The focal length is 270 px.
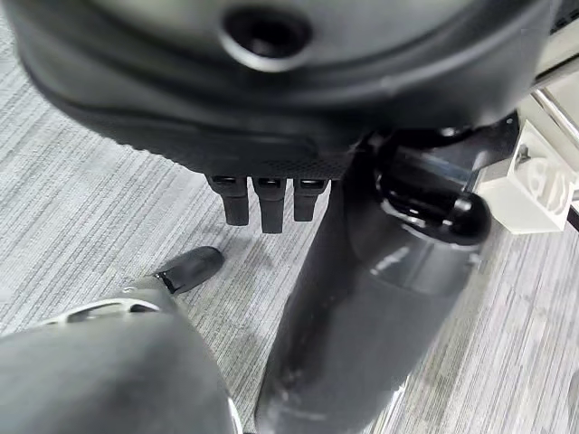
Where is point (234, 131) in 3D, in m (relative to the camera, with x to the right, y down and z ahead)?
(-0.015, -0.021, 0.060)

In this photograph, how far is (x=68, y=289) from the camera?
1.743 ft

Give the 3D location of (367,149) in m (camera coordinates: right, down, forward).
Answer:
(0.014, -0.017, 0.062)

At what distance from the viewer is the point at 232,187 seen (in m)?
0.140

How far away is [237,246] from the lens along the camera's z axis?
0.632 m

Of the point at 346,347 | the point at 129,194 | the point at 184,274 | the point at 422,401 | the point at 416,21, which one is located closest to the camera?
the point at 416,21

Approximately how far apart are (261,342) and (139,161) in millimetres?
475

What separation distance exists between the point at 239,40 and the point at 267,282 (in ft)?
2.055

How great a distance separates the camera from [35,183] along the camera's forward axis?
0.527 m

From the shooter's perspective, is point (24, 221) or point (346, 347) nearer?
point (346, 347)

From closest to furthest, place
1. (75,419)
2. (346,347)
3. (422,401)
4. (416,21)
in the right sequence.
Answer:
(416,21), (346,347), (75,419), (422,401)

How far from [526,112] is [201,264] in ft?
2.971

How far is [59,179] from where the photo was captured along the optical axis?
540 mm

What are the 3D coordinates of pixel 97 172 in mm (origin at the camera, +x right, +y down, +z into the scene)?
(-418, -113, 560)

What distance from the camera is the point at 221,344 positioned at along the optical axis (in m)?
0.603

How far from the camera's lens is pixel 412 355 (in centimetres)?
6.4

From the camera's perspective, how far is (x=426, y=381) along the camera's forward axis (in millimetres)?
730

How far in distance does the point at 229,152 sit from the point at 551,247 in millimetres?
1221

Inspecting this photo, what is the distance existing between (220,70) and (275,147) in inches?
0.84

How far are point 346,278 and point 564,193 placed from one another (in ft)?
3.279

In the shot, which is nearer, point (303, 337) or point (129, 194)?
point (303, 337)

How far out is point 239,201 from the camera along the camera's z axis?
18.4cm

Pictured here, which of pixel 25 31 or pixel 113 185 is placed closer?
pixel 25 31
